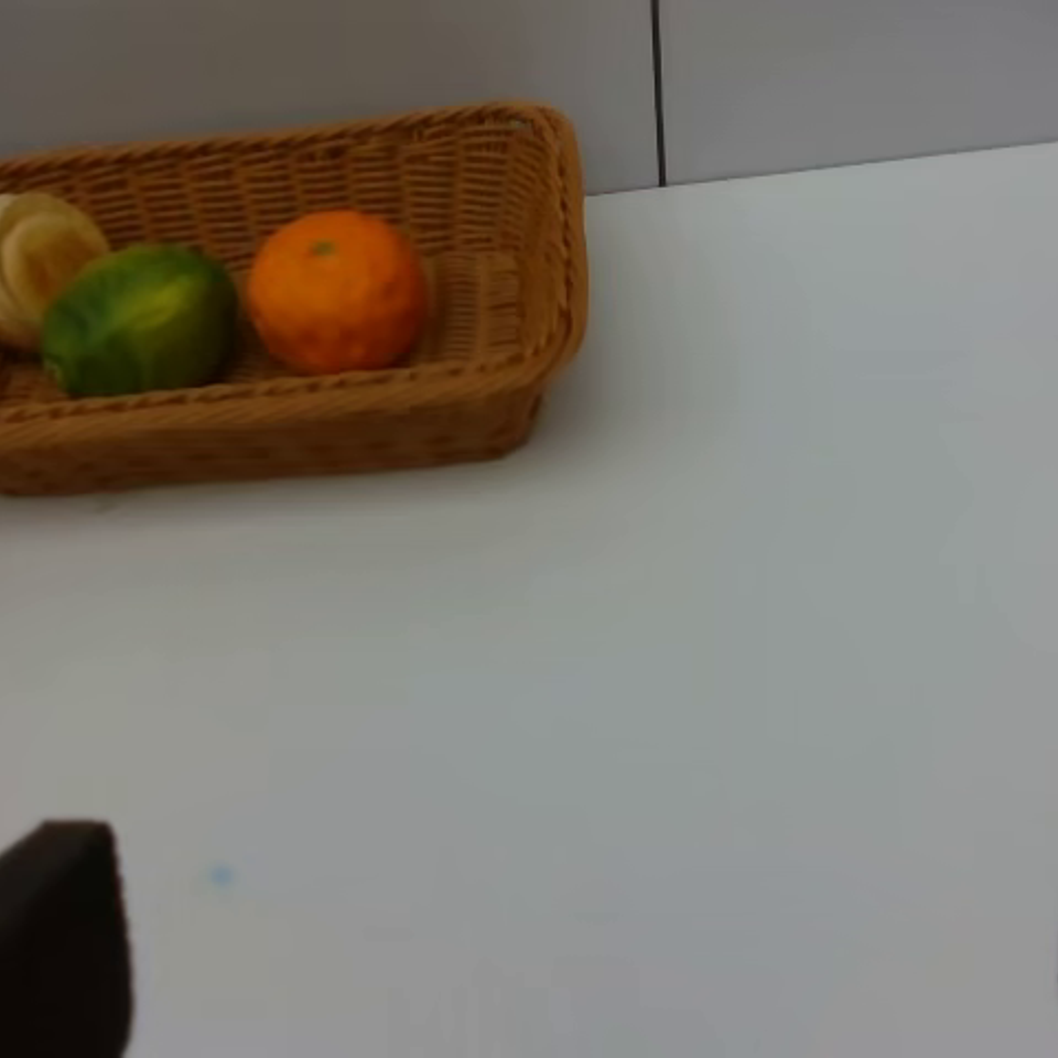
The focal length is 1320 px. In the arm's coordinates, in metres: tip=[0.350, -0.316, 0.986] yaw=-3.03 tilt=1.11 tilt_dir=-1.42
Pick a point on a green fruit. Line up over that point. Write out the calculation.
Green fruit: pixel (146, 320)
Spot straight below the gripper: below the picture
Error right in the picture ≈ -0.177 m
Error up in the picture ≈ 0.351 m
Picture right, in the arm's axes = (cos(yaw), sin(yaw)) = (cos(-3.03), sin(-3.03)) = (-0.994, -0.111)
Picture up, in the arm's axes = (-sin(yaw), cos(yaw)) = (0.111, -0.994)
Move = error right × picture right + error up × picture up = -0.177 × (-0.994, -0.111) + 0.351 × (0.111, -0.994) = (0.215, -0.329) m
Target = tip + move = (0.350, -0.316) + (0.215, -0.329) = (0.565, -0.645) m
Distance to move = √(0.215² + (-0.329)²) = 0.393 m
Lined up before the move (within 0.02 m)? 0.393 ≥ 0.02, so no
